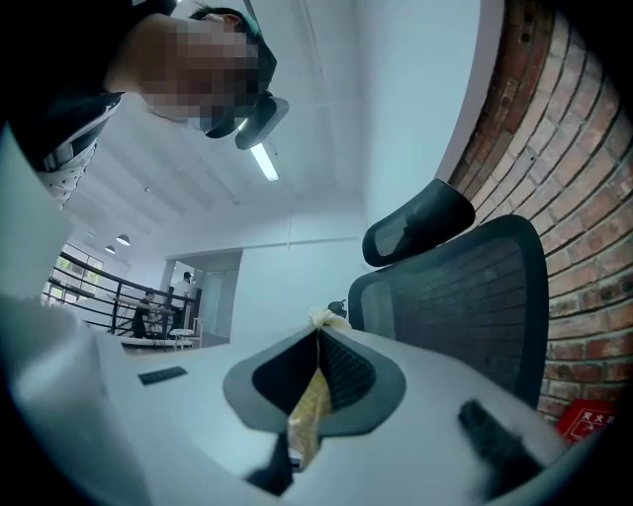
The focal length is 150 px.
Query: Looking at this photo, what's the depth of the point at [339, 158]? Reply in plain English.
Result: Looks like 7.2ft.
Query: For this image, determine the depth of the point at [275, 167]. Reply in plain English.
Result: 6.8ft or so.
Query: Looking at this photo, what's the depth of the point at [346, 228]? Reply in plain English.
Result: About 8.6ft from the camera.
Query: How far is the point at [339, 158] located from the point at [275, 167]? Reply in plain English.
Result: Somewhere around 3.4ft.
